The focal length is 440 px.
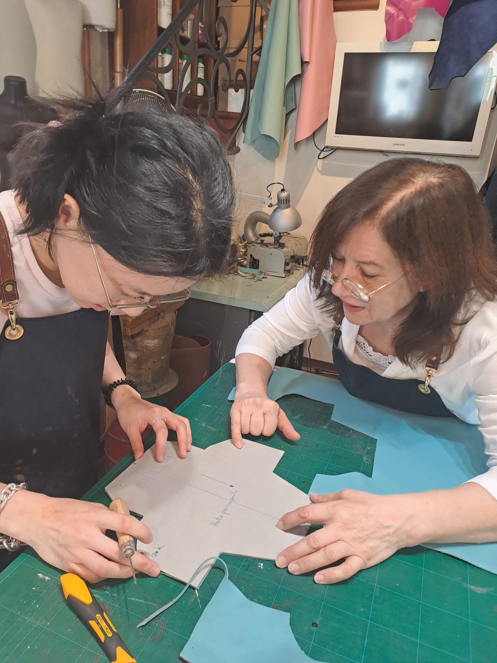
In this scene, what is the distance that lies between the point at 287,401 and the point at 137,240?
0.71 metres

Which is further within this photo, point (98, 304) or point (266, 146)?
point (266, 146)

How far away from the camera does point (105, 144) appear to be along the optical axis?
25.3 inches

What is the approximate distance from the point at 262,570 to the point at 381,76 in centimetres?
241

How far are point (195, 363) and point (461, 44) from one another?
170 cm

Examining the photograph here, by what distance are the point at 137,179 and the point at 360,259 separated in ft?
1.63

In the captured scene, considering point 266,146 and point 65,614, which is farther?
point 266,146

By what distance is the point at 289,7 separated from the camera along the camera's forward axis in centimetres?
220

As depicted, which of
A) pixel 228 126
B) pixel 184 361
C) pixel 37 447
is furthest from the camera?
pixel 228 126

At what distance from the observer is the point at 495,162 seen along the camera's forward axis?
2.10 meters

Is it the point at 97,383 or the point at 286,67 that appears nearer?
the point at 97,383

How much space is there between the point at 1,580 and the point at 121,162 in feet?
2.15

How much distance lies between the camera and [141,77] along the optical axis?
106cm

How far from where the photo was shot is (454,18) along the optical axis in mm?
1679

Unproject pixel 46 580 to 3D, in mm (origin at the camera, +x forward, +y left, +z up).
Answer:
(689, 312, -385)

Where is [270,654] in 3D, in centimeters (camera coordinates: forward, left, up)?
(62, -3, -45)

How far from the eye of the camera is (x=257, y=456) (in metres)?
1.00

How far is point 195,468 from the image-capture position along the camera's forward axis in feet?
3.09

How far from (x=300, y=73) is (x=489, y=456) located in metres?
2.15

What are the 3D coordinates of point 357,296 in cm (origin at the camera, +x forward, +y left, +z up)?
(95, -23, 7)

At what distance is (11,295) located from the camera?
0.81 meters

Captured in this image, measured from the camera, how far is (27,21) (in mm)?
1333

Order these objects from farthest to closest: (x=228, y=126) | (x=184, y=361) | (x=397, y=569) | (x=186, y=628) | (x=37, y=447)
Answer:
1. (x=228, y=126)
2. (x=184, y=361)
3. (x=37, y=447)
4. (x=397, y=569)
5. (x=186, y=628)
